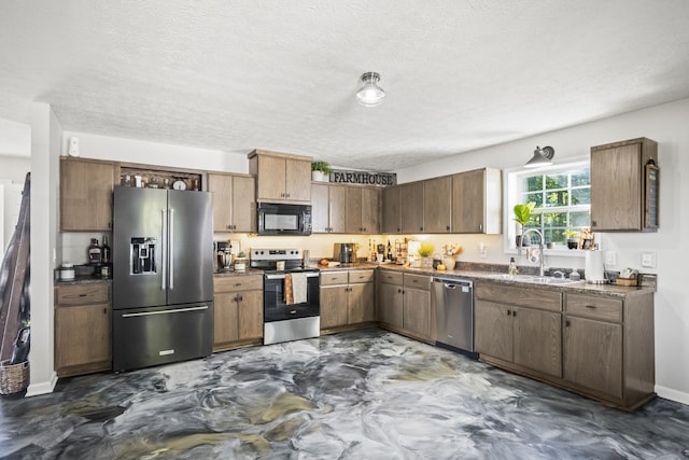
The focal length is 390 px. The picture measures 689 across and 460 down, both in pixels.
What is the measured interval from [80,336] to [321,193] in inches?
129

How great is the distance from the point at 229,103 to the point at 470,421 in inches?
121

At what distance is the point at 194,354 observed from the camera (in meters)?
4.05

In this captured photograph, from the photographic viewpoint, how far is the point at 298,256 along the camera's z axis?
17.4ft

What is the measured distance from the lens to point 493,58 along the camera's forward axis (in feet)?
7.89

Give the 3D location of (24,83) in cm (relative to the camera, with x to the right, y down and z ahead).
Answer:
(-233, -106, 280)

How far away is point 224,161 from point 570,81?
391cm

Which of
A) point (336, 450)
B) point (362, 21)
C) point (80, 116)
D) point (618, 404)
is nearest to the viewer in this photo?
point (362, 21)

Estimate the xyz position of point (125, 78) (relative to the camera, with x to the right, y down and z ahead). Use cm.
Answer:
(-153, -106, 270)

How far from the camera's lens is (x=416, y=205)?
5398 mm

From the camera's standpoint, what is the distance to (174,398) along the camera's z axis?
314cm

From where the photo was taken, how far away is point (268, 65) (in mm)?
2484

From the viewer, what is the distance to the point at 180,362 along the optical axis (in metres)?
4.01

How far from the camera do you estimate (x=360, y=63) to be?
96.1 inches

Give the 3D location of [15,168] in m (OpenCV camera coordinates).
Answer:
(-4.56, -0.85, 5.36)

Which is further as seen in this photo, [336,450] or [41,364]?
[41,364]

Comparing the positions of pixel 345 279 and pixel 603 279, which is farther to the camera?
pixel 345 279

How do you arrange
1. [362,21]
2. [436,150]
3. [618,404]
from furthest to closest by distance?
[436,150]
[618,404]
[362,21]

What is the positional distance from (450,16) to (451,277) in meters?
3.04

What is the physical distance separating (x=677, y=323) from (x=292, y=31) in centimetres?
364

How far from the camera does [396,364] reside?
13.0 ft

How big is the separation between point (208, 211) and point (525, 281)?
3.31 metres

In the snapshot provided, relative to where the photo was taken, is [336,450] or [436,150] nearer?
[336,450]
